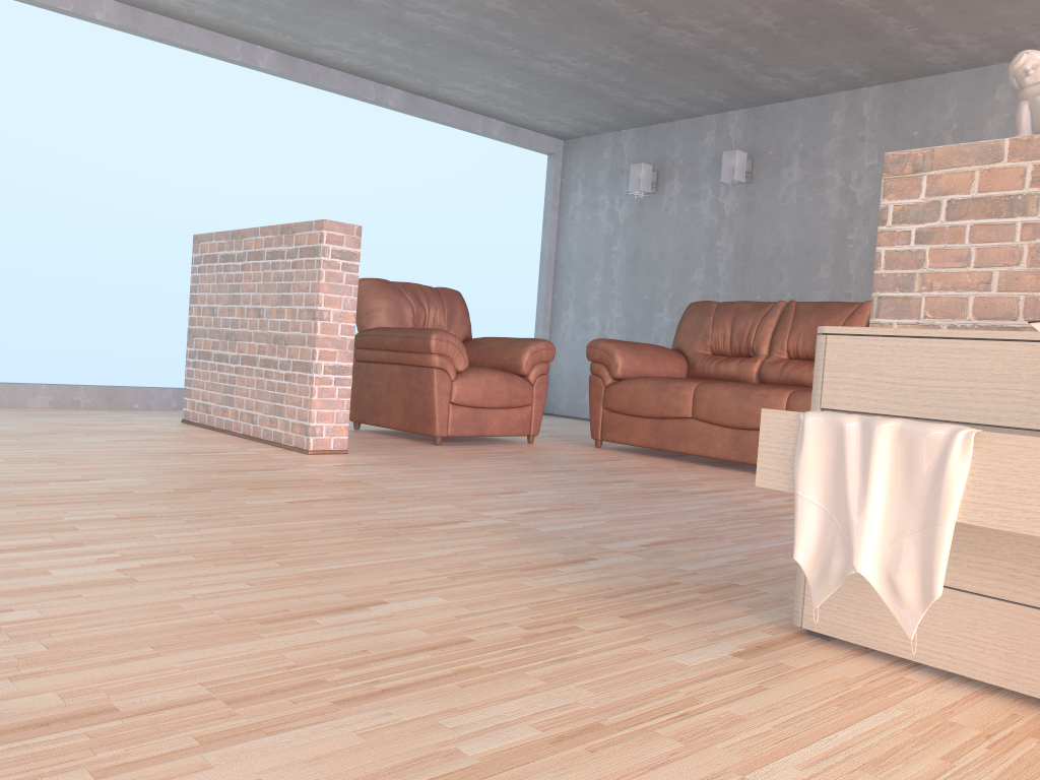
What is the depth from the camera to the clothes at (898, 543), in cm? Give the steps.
Edge pixels: (912, 419), (912, 653)
Physical size across the line of sight ~ 38.0 cm
Size in the image = 653 - 419 = 234 px
Focal length ~ 900 px
Distance = focal length * physical size / size in the image = 900 * 38.0 / 234 = 146.2 cm
